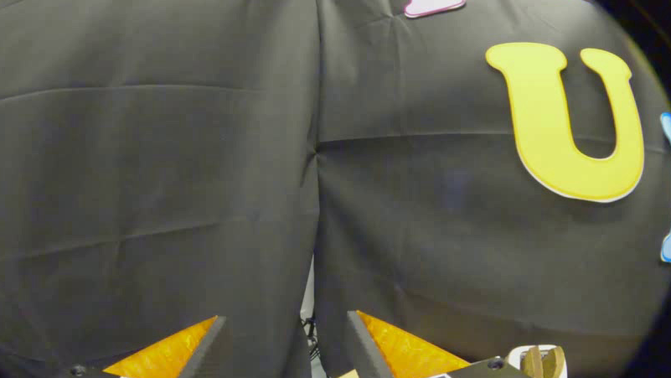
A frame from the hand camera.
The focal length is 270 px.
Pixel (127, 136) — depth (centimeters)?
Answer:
38.1
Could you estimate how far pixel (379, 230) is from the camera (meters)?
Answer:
0.601
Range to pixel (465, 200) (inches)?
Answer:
18.3
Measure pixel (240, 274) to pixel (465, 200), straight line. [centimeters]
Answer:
50.1
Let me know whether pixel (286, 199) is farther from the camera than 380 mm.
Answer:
Yes
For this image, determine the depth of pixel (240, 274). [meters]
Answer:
0.537
